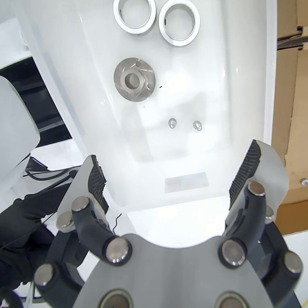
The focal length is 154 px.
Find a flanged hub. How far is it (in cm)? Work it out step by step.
Pixel: (134, 79)
Endpoints: (114, 79), (155, 79)
Apparent size = 155 - 114 = 41 px
True size ~ 5.3 cm
Depth = focal length * true size / apparent size = 154 * 5.3 / 41 = 19.9 cm
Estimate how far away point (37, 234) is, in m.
0.83
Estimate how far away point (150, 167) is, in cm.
28.1
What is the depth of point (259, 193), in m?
0.08
